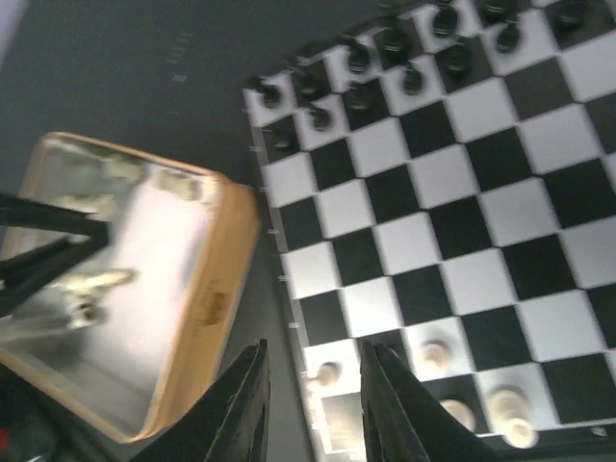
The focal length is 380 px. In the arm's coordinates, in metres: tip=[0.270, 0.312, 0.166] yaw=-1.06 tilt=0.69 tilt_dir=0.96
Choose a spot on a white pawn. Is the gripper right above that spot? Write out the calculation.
White pawn: pixel (510, 411)
Where the gripper would land: (393, 321)
Offset right in the image ≈ 0.058 m
Offset up in the image ≈ -0.039 m
Image right, in the arm's axes = (cos(yaw), sin(yaw)) = (cos(-1.06), sin(-1.06)) = (0.489, -0.872)
Image up, in the arm's axes = (-sin(yaw), cos(yaw)) = (0.872, 0.489)
Move = offset right × image right + offset up × image up = 0.058 × (0.489, -0.872) + (-0.039) × (0.872, 0.489) = (-0.006, -0.070) m
New position = tip + move = (0.270, 0.312) + (-0.006, -0.070) = (0.264, 0.242) m
Distance to move = √((-0.006)² + (-0.070)²) = 0.070 m
Lined up (within 0.02 m)? 0.070 ≥ 0.02, so no
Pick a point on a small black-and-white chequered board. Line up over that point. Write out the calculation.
Small black-and-white chequered board: pixel (448, 217)
Where the gripper would land: (393, 321)
Offset right in the image ≈ 0.034 m
Offset up in the image ≈ 0.061 m
Image right, in the arm's axes = (cos(yaw), sin(yaw)) = (cos(-1.06), sin(-1.06)) = (0.489, -0.872)
Image up, in the arm's axes = (-sin(yaw), cos(yaw)) = (0.872, 0.489)
Move = offset right × image right + offset up × image up = 0.034 × (0.489, -0.872) + 0.061 × (0.872, 0.489) = (0.070, 0.000) m
New position = tip + move = (0.270, 0.312) + (0.070, 0.000) = (0.340, 0.312) m
Distance to move = √(0.070² + 0.000²) = 0.070 m
Lined up to begin with (within 0.02 m)? 0.070 ≥ 0.02, so no
